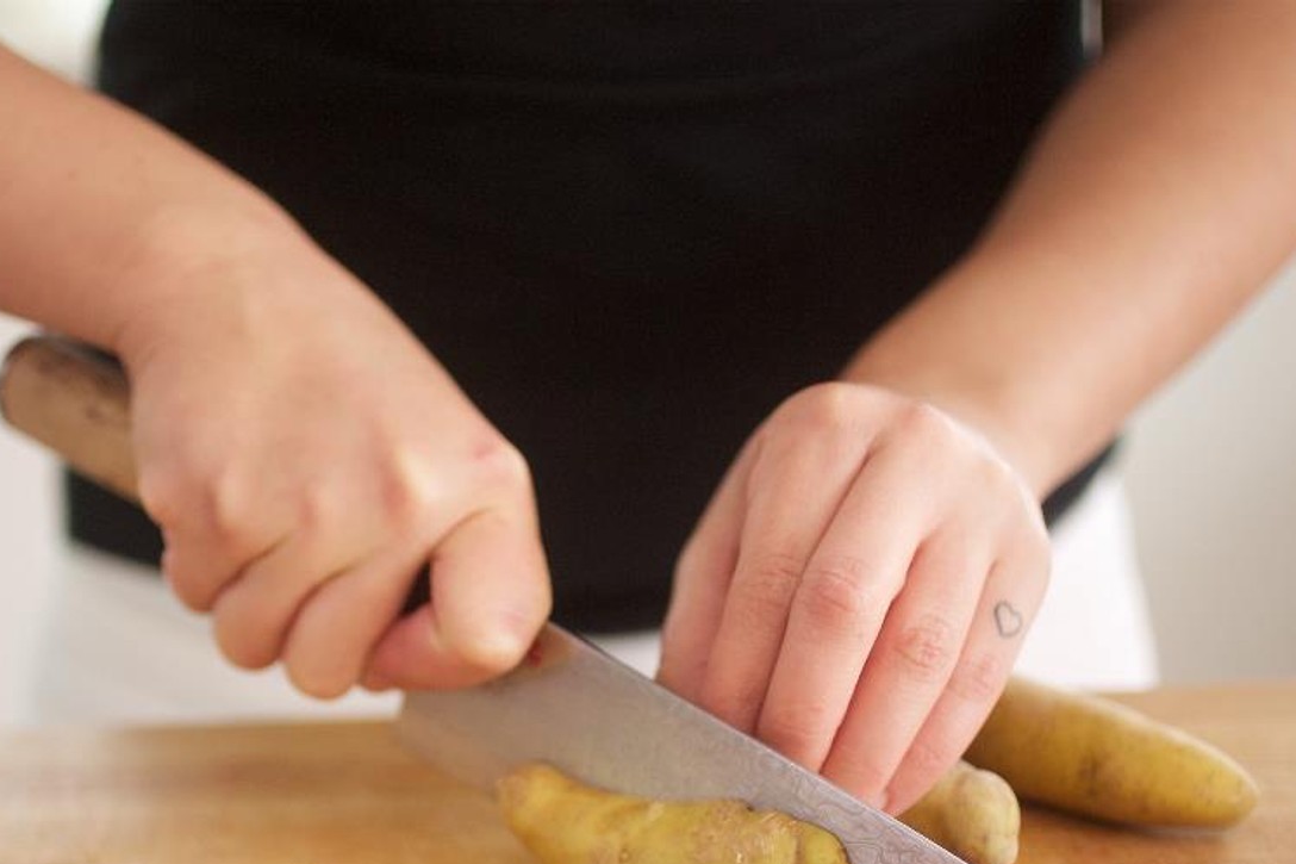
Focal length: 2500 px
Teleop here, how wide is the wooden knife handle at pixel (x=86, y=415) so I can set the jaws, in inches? Something like 1.1 in.
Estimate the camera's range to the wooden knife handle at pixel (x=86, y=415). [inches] Somewhere near 25.0 in.
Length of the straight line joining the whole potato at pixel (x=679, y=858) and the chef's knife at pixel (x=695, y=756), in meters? 0.028 m or so.
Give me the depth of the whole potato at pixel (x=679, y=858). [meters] The camera is 0.542 m from the whole potato at pixel (x=679, y=858).
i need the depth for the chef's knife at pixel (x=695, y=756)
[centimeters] It's roughly 55.9 cm from the lens.
